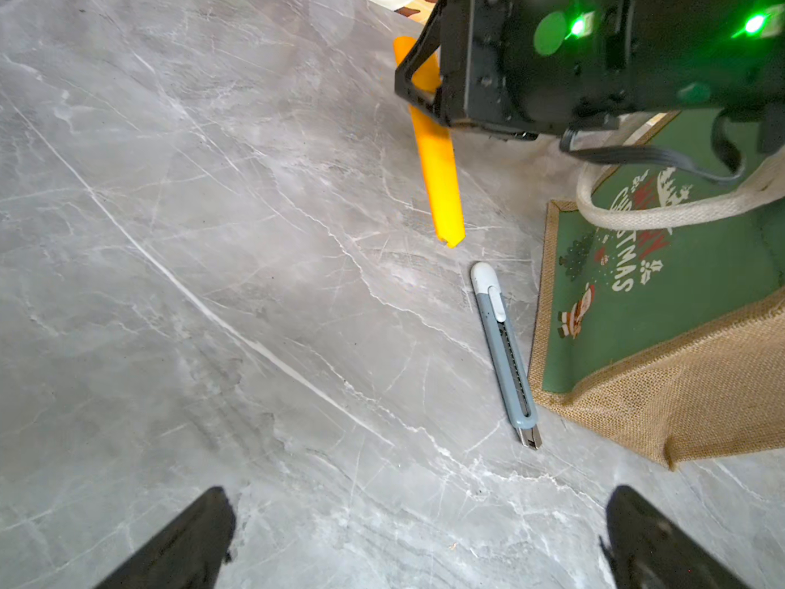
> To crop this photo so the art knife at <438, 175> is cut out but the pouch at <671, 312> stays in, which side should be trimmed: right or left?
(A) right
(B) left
(B) left
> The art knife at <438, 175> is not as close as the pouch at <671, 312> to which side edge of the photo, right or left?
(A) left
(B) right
(B) right
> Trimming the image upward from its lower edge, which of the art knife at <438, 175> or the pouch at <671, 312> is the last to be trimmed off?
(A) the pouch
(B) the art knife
(B) the art knife
